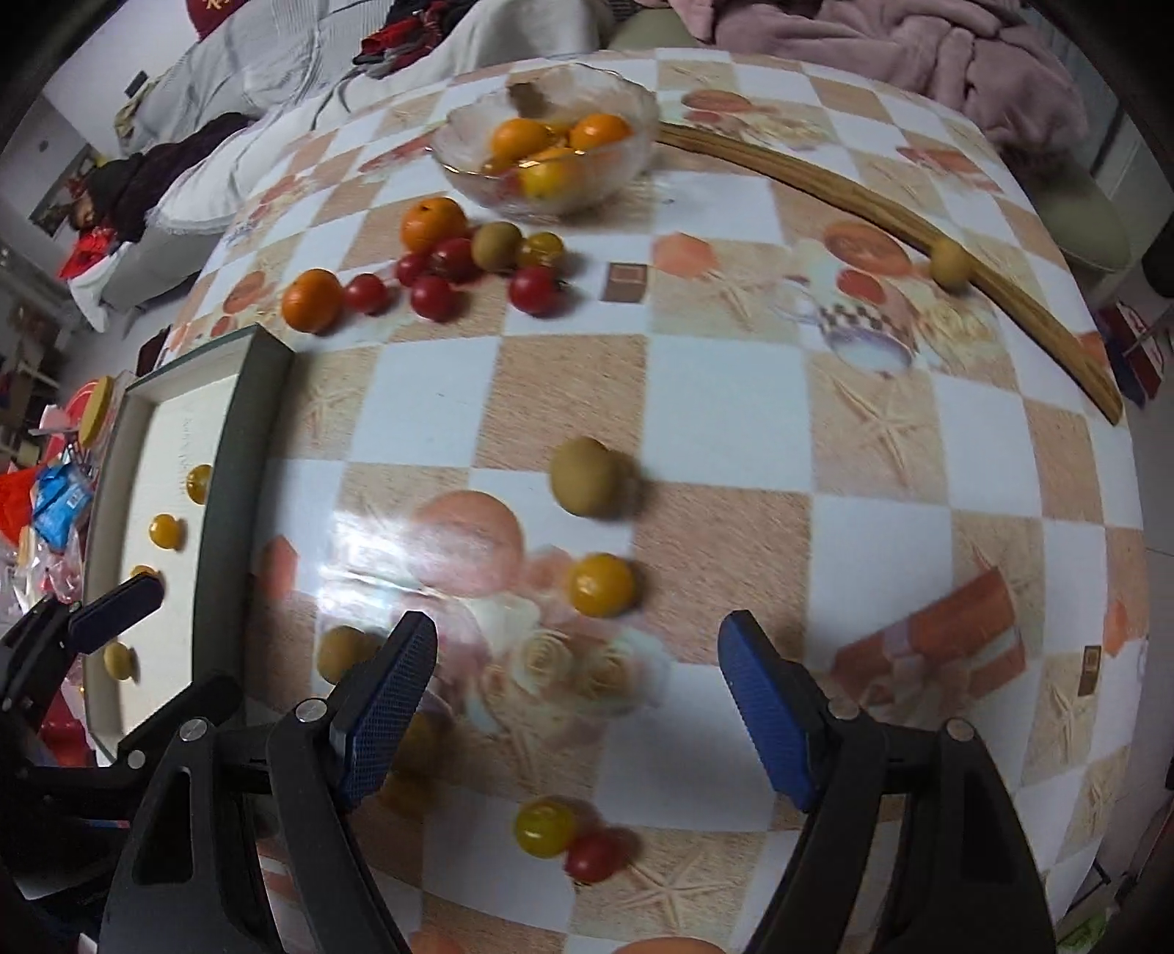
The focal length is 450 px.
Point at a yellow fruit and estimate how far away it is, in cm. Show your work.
Location: (600, 585)
Opposite edges: (569, 585), (635, 585)
Apparent size = 635 - 569 = 66 px
Physical size ≈ 2.2 cm
Distance = focal length × physical size / apparent size = 450 × 2.2 / 66 = 15.0 cm
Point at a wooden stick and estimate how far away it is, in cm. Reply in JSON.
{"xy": [881, 213], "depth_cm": 16.5}
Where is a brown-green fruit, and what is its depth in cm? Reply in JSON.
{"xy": [585, 475], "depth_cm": 14.5}
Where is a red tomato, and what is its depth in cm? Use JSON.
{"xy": [593, 856], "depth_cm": 11.7}
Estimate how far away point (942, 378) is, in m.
0.149
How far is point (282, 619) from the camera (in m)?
0.178
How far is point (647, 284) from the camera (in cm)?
18.6
